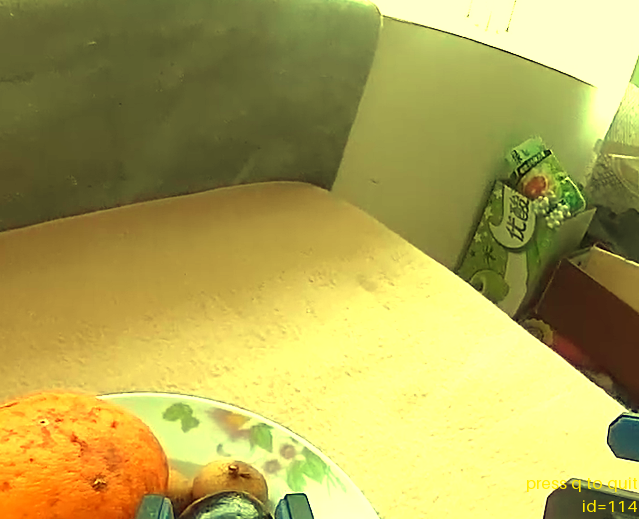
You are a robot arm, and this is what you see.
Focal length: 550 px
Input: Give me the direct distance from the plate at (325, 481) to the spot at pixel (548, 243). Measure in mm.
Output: 633 millimeters
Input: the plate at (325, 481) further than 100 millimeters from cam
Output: yes
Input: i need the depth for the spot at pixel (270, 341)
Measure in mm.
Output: 321 millimeters
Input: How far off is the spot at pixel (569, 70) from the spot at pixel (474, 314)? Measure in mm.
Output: 610 millimeters
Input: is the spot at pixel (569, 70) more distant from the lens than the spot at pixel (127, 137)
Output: yes
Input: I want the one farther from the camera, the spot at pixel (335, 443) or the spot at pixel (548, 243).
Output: the spot at pixel (548, 243)
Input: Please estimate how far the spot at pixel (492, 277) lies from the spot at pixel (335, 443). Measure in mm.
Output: 608 millimeters
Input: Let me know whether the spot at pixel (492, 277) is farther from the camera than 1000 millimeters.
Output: no
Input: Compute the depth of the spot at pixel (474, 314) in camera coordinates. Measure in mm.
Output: 401 millimeters
